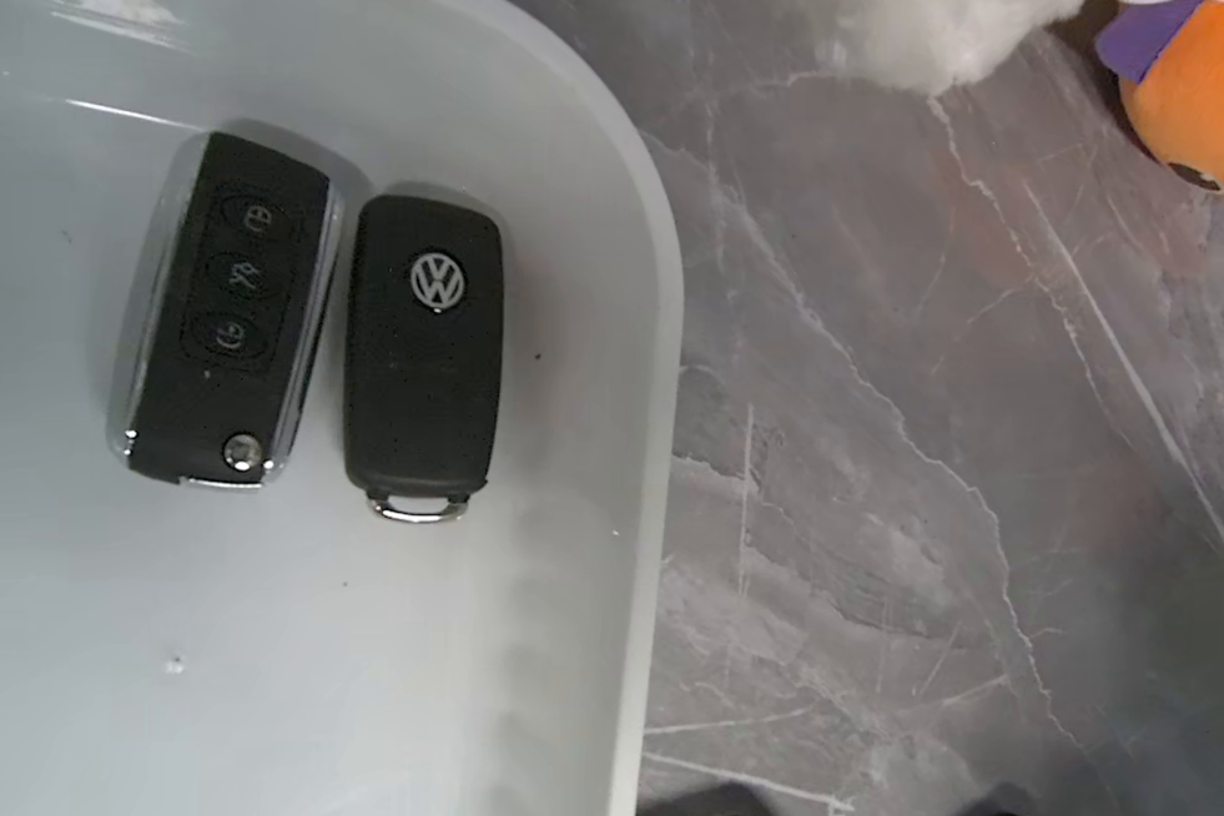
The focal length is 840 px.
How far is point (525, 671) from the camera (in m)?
0.199
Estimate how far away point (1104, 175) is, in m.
0.325
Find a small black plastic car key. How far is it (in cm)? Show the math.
Position in the image: (227, 349)
Edges: (196, 483), (273, 150)
Apparent size = sqrt((273 - 196)**2 + (483 - 150)**2) = 342 px
Actual size ~ 6.7 cm
Distance from the camera = focal length * actual size / apparent size = 840 * 6.7 / 342 = 16.5 cm
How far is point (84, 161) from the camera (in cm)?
17.7
